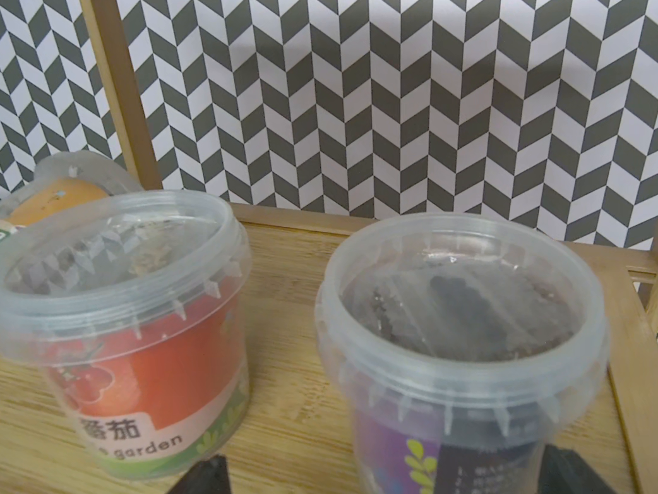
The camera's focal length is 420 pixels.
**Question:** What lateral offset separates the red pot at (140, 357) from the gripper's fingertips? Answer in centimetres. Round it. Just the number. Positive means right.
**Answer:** -6

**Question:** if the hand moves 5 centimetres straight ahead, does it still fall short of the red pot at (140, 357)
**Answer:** nope

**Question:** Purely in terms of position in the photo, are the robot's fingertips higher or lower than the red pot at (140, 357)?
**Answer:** lower

